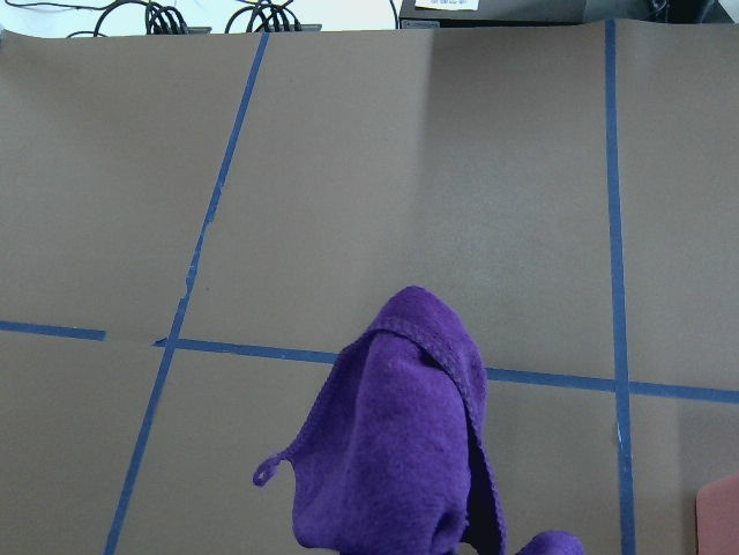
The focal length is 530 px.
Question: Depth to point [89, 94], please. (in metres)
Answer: 0.656 m

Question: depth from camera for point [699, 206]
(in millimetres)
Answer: 484 mm

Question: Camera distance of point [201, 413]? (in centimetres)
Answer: 47.3 cm

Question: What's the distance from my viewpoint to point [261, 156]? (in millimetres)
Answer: 579 mm

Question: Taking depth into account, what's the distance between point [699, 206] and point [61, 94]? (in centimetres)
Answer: 72.6 cm

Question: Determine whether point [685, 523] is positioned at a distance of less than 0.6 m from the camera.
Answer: Yes

